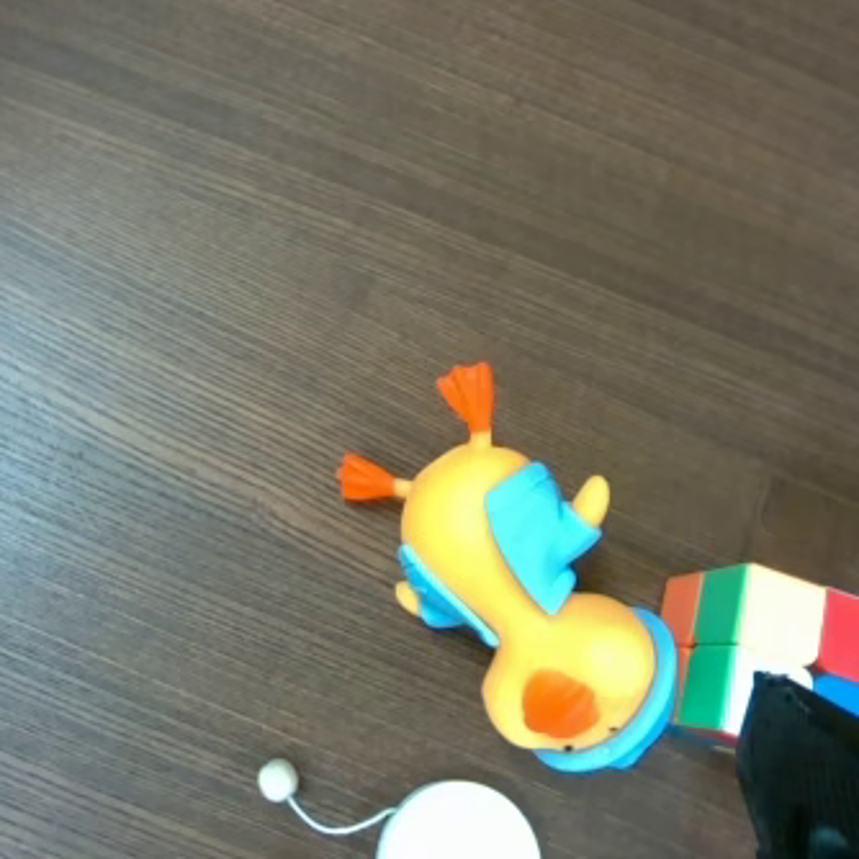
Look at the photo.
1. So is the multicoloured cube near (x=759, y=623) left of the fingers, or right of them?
Right.
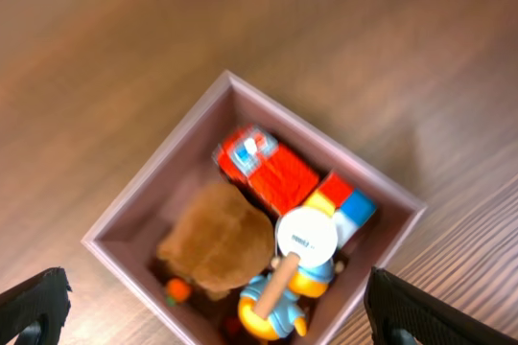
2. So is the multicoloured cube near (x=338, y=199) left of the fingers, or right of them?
Right.
